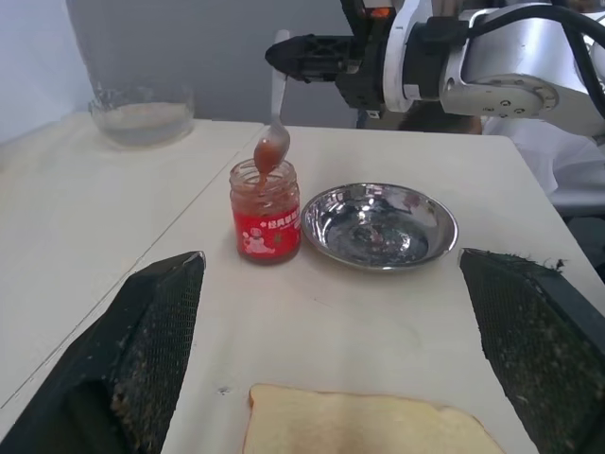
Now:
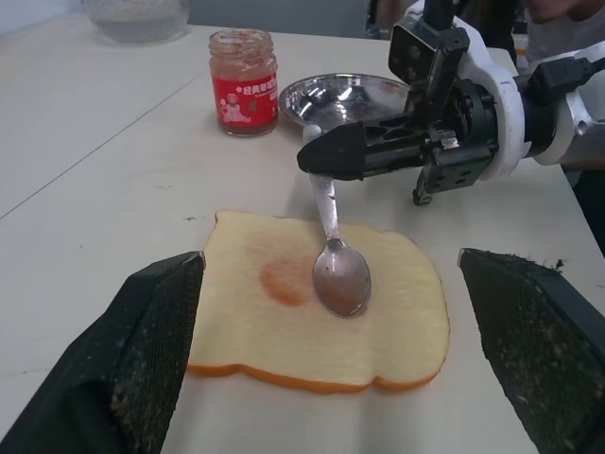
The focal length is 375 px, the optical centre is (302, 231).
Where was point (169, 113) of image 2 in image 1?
[184, 236]
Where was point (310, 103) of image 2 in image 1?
[330, 218]
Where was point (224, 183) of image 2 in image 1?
[255, 333]
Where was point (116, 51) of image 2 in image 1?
[123, 156]
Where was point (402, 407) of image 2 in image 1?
out of view
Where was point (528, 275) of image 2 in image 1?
on the gripper
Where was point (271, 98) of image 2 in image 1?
[295, 227]
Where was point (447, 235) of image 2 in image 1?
hidden
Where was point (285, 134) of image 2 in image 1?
[309, 258]
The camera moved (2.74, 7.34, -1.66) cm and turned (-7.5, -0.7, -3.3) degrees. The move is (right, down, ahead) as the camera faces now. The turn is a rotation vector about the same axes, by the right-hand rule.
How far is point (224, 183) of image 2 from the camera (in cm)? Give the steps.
In image 1: (255, 333)
Lens distortion: small
Corrected for the turn = (255, 333) rotated by (7.5, 0.7, 3.3) degrees = (257, 279)
Disparity in y = 279 - 183 = 96 px
Pixels from centre = 279 - 231 = 48 px
Depth = (focal length * move down - pixels from centre * move ahead) / disparity = (375 * 7.34 - 48 * (-1.66)) / 96 = (2752.5 - (-79.68)) / 96 = 2832.18 / 96 = 29.5 cm
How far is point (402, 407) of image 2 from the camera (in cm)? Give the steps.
In image 1: out of view, so can't triangulate
Depth ≈ 16.1 cm
